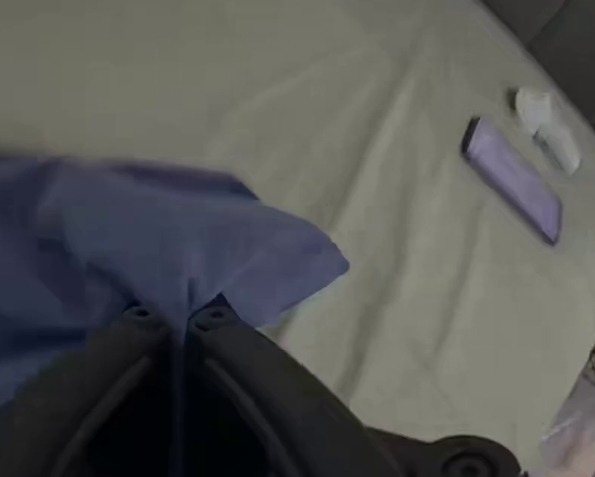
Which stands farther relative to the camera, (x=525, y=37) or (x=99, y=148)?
(x=525, y=37)

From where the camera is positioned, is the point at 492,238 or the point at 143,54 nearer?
the point at 143,54

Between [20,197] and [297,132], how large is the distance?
21.0cm

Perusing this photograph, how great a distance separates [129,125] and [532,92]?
0.519 metres

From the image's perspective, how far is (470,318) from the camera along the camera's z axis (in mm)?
336

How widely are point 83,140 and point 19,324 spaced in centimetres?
12.6

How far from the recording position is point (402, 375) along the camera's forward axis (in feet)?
0.934

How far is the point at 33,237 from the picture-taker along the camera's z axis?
0.601ft

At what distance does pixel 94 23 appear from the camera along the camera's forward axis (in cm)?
27.9

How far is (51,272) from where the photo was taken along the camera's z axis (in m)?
0.182

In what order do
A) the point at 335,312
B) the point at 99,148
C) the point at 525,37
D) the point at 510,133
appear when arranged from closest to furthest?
1. the point at 99,148
2. the point at 335,312
3. the point at 510,133
4. the point at 525,37

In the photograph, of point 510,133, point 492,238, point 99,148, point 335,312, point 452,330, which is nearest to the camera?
point 99,148

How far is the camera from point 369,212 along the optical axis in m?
0.328

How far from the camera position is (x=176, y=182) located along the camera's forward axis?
0.257 metres

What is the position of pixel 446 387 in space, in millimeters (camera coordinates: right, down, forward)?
(110, 111, 299)

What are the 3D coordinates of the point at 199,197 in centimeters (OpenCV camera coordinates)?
(-5.9, -2.4, 25.3)

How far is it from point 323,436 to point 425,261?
28.5 cm

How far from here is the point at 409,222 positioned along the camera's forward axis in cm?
34.5

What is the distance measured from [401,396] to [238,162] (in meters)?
0.195

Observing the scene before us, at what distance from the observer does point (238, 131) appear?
0.986 feet

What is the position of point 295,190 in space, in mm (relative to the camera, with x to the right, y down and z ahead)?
(-1, -34, 303)

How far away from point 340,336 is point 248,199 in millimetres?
107

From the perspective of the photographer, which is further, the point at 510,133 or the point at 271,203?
the point at 510,133
